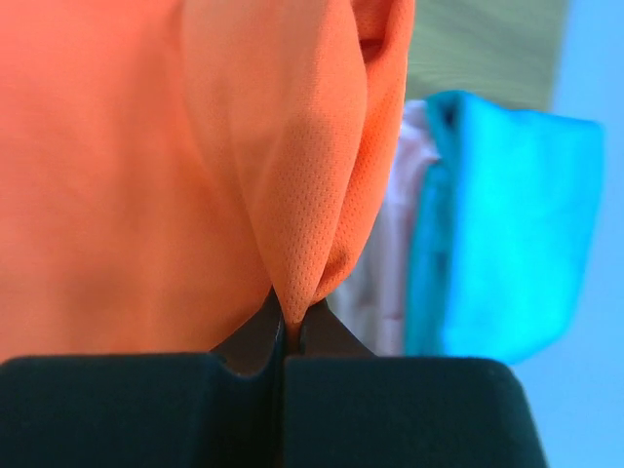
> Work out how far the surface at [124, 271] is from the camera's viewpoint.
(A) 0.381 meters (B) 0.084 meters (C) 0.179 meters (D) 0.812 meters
C
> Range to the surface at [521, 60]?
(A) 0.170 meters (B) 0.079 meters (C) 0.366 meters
C
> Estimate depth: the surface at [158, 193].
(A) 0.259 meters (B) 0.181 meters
B
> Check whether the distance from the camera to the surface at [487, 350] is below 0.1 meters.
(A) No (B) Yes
A
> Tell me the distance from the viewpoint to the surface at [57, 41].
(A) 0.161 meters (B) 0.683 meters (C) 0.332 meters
A
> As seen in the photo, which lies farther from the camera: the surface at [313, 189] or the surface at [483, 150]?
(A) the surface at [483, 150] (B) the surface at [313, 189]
A
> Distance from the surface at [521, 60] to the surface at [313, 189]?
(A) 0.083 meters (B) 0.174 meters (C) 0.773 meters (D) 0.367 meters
D
